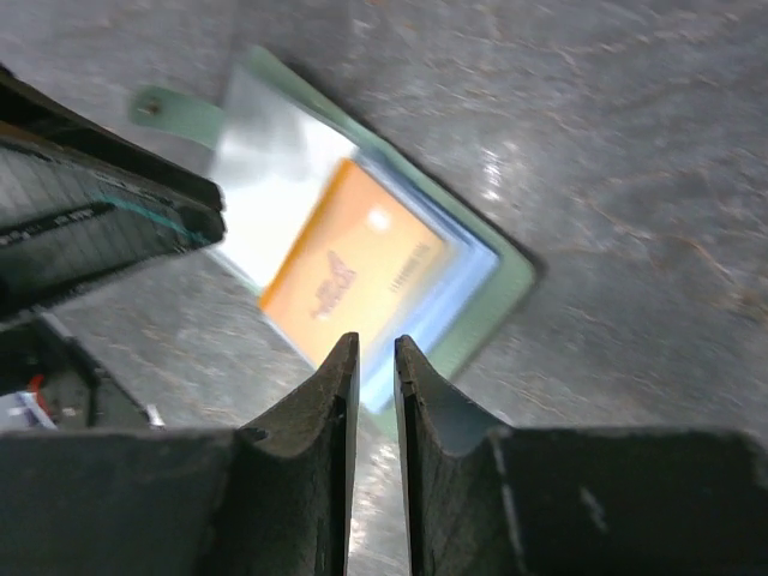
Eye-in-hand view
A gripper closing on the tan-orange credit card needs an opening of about 2.2 inches.
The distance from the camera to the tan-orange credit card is 7.5 inches.
